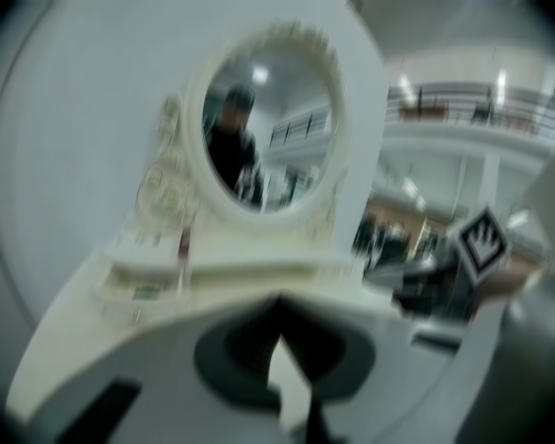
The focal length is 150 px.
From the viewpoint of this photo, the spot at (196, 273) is 35.6 cm away.
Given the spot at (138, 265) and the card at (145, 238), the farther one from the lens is the card at (145, 238).
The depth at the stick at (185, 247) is 26.7 cm.
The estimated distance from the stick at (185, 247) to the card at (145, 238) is 11.1 cm.
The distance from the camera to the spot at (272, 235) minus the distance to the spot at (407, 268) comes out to 33.4 cm.
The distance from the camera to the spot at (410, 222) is 371.7 cm.
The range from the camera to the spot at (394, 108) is 205.0 cm.
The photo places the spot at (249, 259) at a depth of 34.2 cm.
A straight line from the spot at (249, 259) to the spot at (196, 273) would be 15.8 cm long.
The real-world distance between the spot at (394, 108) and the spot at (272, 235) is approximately 359.0 cm.
